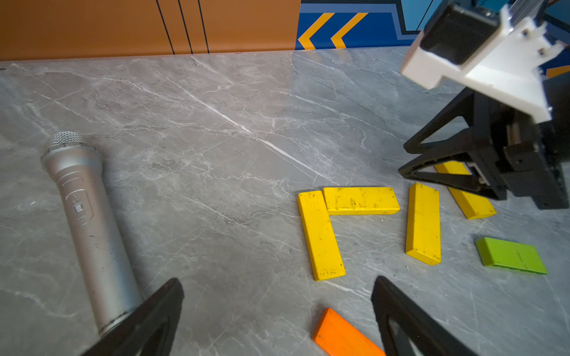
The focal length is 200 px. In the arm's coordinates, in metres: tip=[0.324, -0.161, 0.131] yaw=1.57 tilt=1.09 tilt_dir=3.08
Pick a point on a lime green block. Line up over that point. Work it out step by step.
Lime green block: pixel (501, 254)
Where the gripper would land: (266, 306)
Error right in the picture ≈ 0.260 m
Error up in the picture ≈ 0.045 m
Picture right, in the arm's axes = (cos(yaw), sin(yaw)) = (cos(1.57), sin(1.57)) = (0.001, 1.000)
Picture up, in the arm's axes = (-sin(yaw), cos(yaw)) = (-1.000, 0.001)
Move = error right × picture right + error up × picture up = 0.260 × (0.001, 1.000) + 0.045 × (-1.000, 0.001) = (-0.045, 0.260) m
New position = tip + move = (0.324, -0.161) + (-0.045, 0.260) = (0.279, 0.099) m
Distance to move = √((-0.045)² + 0.260²) = 0.264 m
Lined up before moving (within 0.02 m)? 0.264 ≥ 0.02, so no
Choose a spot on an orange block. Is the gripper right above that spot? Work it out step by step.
Orange block: pixel (337, 336)
Where the gripper would land: (266, 306)
Error right in the picture ≈ 0.061 m
Error up in the picture ≈ -0.022 m
Picture right, in the arm's axes = (cos(yaw), sin(yaw)) = (cos(1.57), sin(1.57)) = (0.001, 1.000)
Picture up, in the arm's axes = (-sin(yaw), cos(yaw)) = (-1.000, 0.001)
Move = error right × picture right + error up × picture up = 0.061 × (0.001, 1.000) + (-0.022) × (-1.000, 0.001) = (0.022, 0.061) m
New position = tip + move = (0.324, -0.161) + (0.022, 0.061) = (0.346, -0.100) m
Distance to move = √(0.022² + 0.061²) = 0.065 m
Lined up (within 0.02 m)? 0.065 ≥ 0.02, so no
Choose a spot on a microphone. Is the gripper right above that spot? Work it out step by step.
Microphone: pixel (72, 165)
Where the gripper would land: (266, 306)
Error right in the picture ≈ -0.210 m
Error up in the picture ≈ 0.117 m
Picture right, in the arm's axes = (cos(yaw), sin(yaw)) = (cos(1.57), sin(1.57)) = (0.001, 1.000)
Picture up, in the arm's axes = (-sin(yaw), cos(yaw)) = (-1.000, 0.001)
Move = error right × picture right + error up × picture up = -0.210 × (0.001, 1.000) + 0.117 × (-1.000, 0.001) = (-0.117, -0.210) m
New position = tip + move = (0.324, -0.161) + (-0.117, -0.210) = (0.207, -0.371) m
Distance to move = √((-0.117)² + (-0.210)²) = 0.240 m
Lined up (within 0.02 m)? 0.240 ≥ 0.02, so no
